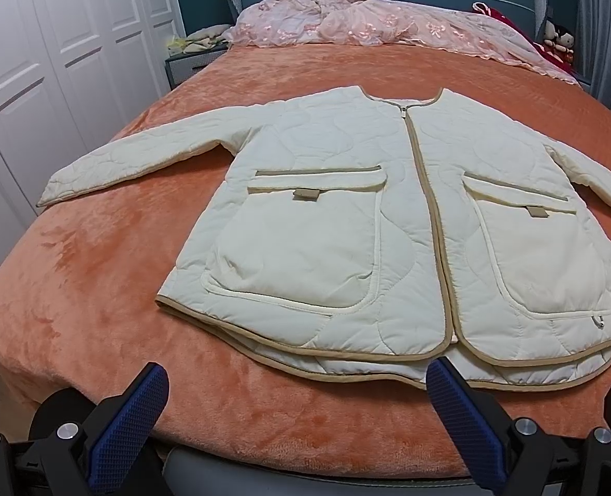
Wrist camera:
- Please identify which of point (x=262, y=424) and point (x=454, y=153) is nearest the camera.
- Point (x=262, y=424)
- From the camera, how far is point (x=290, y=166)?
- About 0.397 metres
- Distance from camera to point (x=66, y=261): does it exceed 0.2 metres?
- Yes
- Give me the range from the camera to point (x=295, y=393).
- About 0.215 metres
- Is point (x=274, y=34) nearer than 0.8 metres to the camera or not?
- No
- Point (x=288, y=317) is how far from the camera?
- About 0.237 metres
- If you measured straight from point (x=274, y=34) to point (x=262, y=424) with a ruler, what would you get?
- About 1.522 metres
